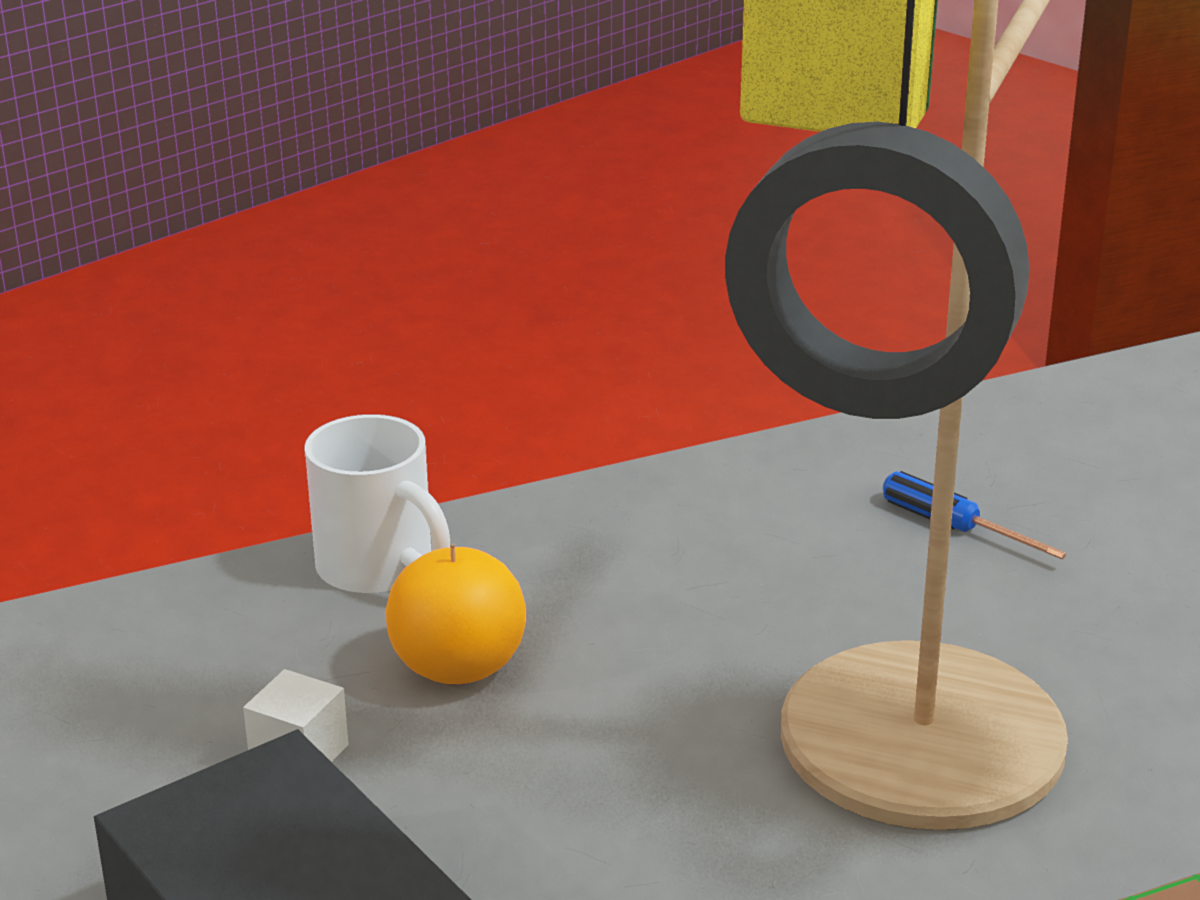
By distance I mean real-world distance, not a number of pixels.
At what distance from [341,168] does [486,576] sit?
10.279 feet

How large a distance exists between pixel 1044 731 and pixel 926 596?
10.0cm

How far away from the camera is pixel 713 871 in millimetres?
995

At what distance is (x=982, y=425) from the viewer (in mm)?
1359

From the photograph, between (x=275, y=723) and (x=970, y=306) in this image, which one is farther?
(x=275, y=723)

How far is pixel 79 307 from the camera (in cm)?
365.5

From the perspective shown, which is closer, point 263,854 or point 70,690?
point 263,854

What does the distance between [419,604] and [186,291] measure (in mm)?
2717

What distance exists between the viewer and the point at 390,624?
3.619ft

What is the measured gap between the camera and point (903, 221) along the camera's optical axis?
394.3 centimetres

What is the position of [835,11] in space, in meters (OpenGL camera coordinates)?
(0.096, 0.180, -0.869)

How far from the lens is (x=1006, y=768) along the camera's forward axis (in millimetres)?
1037

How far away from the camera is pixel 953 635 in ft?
3.801

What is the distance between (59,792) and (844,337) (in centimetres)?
260.3

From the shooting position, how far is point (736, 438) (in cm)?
134.7

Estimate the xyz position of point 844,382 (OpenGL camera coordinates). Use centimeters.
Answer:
(9.2, 2.5, -79.4)

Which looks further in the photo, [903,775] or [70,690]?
[70,690]
